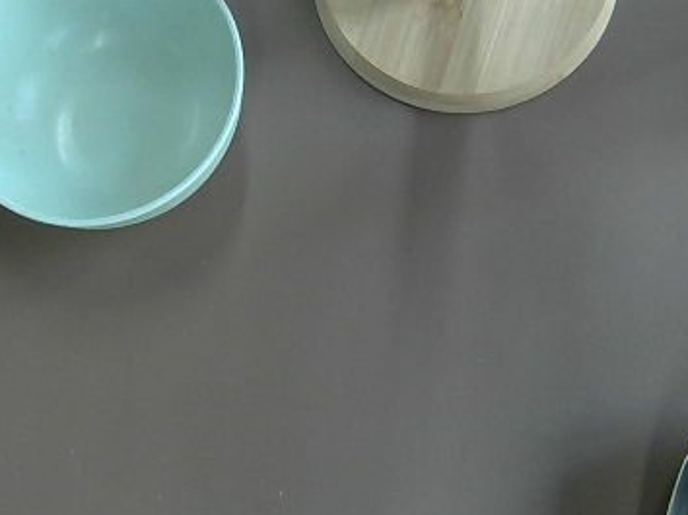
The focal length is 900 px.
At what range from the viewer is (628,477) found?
397mm

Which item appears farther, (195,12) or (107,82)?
(107,82)

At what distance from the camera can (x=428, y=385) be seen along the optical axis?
41.2 cm

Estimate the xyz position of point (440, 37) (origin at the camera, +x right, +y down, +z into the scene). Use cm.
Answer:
(4.6, -10.5, 43.7)

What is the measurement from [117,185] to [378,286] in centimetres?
13.4

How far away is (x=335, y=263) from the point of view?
0.428 metres

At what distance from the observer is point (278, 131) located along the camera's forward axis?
1.458ft

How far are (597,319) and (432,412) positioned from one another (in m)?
0.088

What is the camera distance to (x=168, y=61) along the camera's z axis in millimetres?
438

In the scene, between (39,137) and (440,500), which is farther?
(39,137)

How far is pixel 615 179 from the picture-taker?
42.8cm

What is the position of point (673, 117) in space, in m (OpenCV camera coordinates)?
(0.157, -0.067, 0.433)

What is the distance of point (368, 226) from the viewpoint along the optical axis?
0.431m

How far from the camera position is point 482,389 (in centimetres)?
41.0

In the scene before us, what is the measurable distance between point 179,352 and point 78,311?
5.4 centimetres

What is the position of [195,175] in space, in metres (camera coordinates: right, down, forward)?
(-0.063, -0.034, 0.380)

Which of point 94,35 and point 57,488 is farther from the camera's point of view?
point 94,35

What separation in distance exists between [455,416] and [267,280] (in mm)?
109

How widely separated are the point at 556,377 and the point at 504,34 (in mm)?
165

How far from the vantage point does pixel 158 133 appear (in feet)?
1.440

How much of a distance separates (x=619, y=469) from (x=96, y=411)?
241 millimetres
